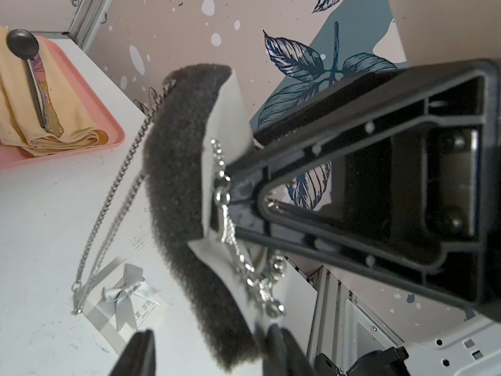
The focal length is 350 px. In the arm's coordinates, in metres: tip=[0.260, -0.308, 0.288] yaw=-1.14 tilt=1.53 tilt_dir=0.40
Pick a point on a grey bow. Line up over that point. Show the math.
Grey bow: pixel (115, 306)
Where the gripper would land: (209, 343)
Error right in the image ≈ 0.048 m, ignoring height (the point only appears left of the landing spot because of the viewpoint)
Error up in the image ≈ 0.187 m
Image right, in the arm's axes = (cos(yaw), sin(yaw)) = (cos(-1.14), sin(-1.14)) = (0.418, -0.909)
Image up, in the arm's axes = (-sin(yaw), cos(yaw)) = (0.909, 0.418)
Move = error right · image right + error up · image up = 0.048 · (0.418, -0.909) + 0.187 · (0.909, 0.418) = (0.190, 0.035) m
Target = tip + move = (0.260, -0.308) + (0.190, 0.035) = (0.450, -0.273) m
Length of the move = √(0.190² + 0.035²) = 0.193 m
Lined up already (within 0.02 m)? 0.193 ≥ 0.02, so no
